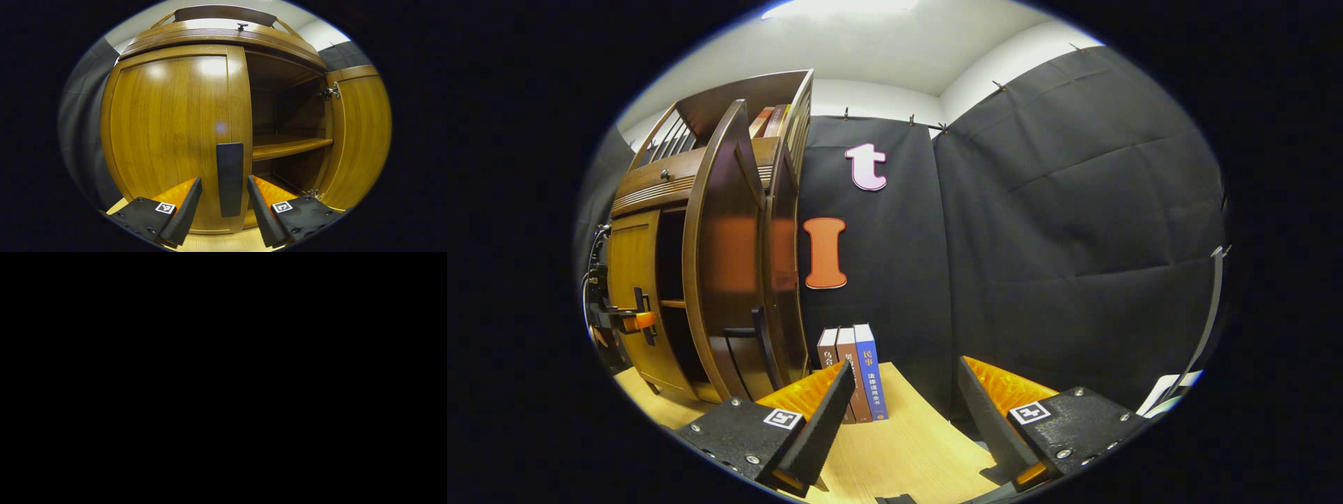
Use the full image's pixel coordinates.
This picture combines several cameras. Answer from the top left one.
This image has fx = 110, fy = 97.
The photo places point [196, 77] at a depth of 14.6cm.
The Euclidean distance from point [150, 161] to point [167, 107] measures 9.9cm.
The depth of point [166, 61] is 13.3cm.
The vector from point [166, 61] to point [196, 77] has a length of 6.4cm.
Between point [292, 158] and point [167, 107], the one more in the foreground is point [167, 107].
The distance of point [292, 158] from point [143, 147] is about 50.2cm.
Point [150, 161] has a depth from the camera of 13.9cm.
